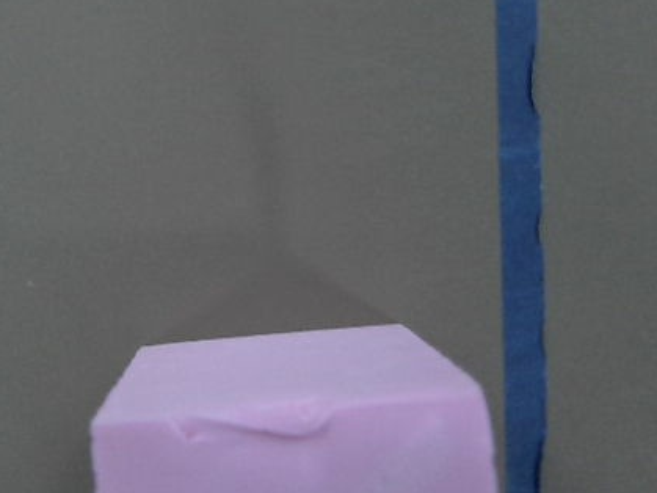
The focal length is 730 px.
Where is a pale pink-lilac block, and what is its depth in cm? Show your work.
Location: (290, 465)
Endpoints: (91, 441), (494, 441)
Span in the image = 494 - 91 = 403 px
True span: about 6.1 cm
Depth = focal length * true span / span in the image = 730 * 6.1 / 403 = 11.0 cm
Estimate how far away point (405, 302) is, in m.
0.174
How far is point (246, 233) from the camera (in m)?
0.175
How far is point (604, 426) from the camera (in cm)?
17.2
